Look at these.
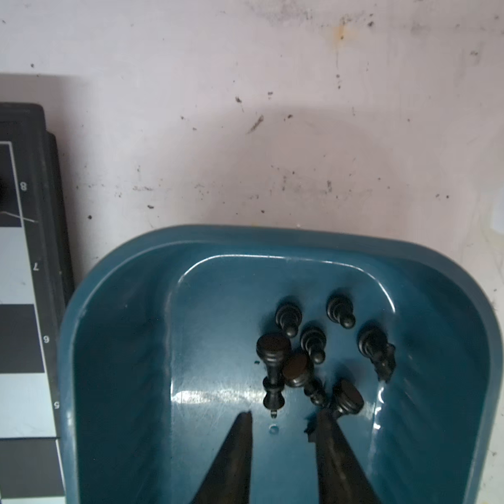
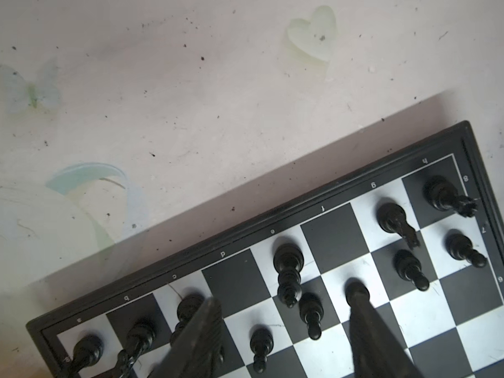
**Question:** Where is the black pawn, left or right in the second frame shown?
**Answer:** right

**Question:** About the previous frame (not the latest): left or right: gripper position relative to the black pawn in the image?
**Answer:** left

